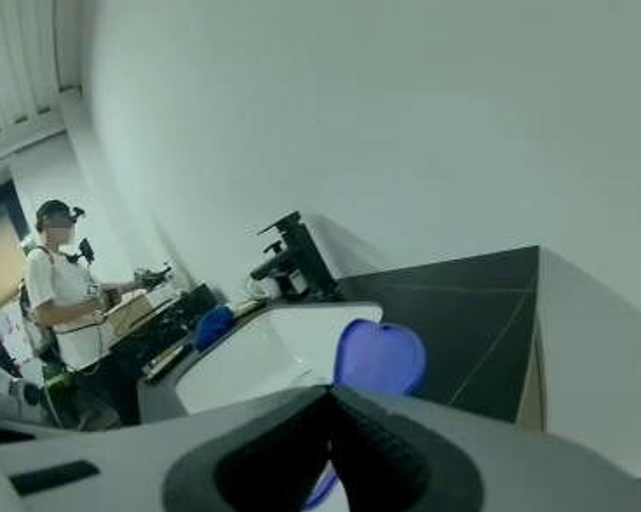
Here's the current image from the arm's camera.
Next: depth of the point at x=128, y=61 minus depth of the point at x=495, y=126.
That's about 54.3 centimeters.
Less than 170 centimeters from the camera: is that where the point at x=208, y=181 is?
Yes
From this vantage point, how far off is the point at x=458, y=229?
Somewhere near 35.1 centimeters.
